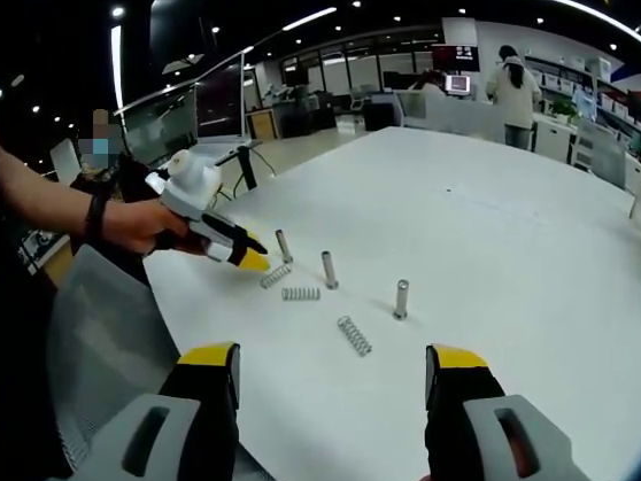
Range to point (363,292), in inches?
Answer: 12.4 inches.
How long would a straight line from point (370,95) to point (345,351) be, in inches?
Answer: 199.2 inches.
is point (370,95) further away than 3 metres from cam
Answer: Yes.
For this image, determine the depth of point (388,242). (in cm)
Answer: 38.7 centimetres.
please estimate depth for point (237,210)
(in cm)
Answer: 59.0 centimetres.
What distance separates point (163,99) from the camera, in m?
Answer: 4.205 metres.
